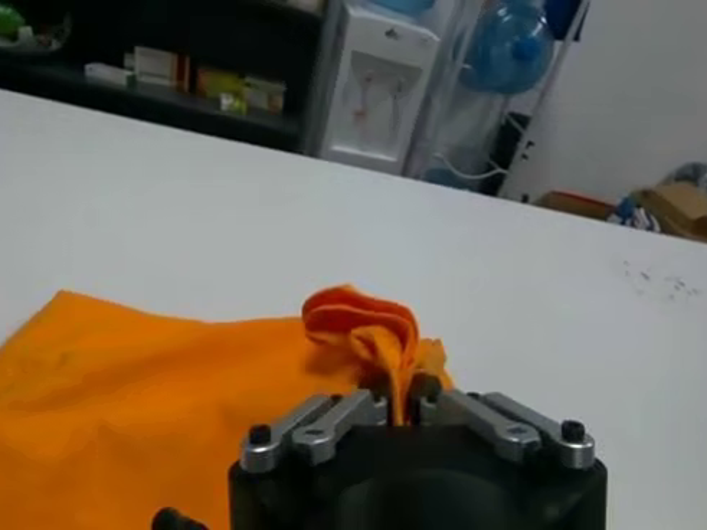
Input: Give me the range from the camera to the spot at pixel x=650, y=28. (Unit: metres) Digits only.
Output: 1.84
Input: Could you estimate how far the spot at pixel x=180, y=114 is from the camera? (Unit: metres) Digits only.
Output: 1.65
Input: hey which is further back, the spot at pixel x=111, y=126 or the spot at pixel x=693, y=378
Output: spot at pixel x=111, y=126
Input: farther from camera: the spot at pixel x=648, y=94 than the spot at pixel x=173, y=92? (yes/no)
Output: yes
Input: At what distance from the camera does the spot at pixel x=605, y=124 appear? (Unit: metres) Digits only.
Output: 2.06
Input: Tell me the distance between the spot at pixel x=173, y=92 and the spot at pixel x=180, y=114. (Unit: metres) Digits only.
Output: 0.09
